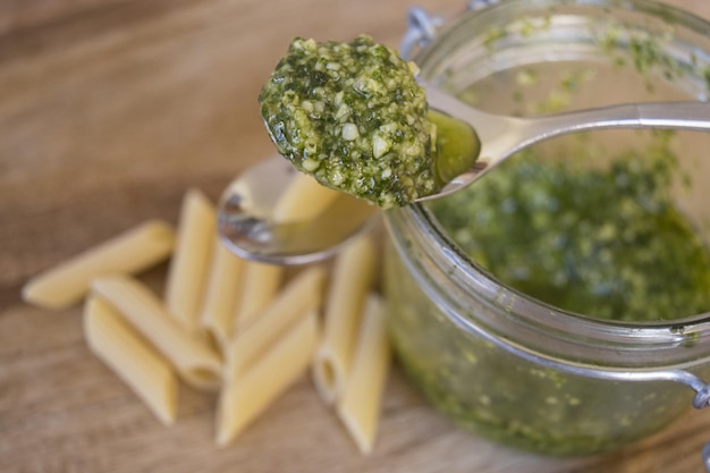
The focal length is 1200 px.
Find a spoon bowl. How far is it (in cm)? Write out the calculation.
Location: (286, 236)
Endpoints: (218, 209), (368, 228)
Apparent size = √((368 − 218)² + (228 − 209)²) = 151 px
Real size ≈ 3.7 cm
Distance from the camera = focal length × real size ÷ apparent size = 1200 × 3.7 ÷ 151 = 29.4 cm
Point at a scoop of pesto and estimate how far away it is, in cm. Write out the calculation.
Location: (352, 120)
Endpoints: (281, 59), (433, 191)
Apparent size = √((433 − 281)² + (191 − 59)²) = 201 px
Real size ≈ 4.0 cm
Distance from the camera = focal length × real size ÷ apparent size = 1200 × 4.0 ÷ 201 = 23.9 cm
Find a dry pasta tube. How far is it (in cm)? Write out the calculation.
Location: (343, 315)
Endpoints: (323, 399), (363, 236)
Apparent size = √((363 − 323)² + (399 − 236)²) = 168 px
Real size ≈ 4.4 cm
Distance from the camera = focal length × real size ÷ apparent size = 1200 × 4.4 ÷ 168 = 31.4 cm
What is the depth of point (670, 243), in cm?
31.4
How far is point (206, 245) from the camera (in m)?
0.33
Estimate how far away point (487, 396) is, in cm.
27.9
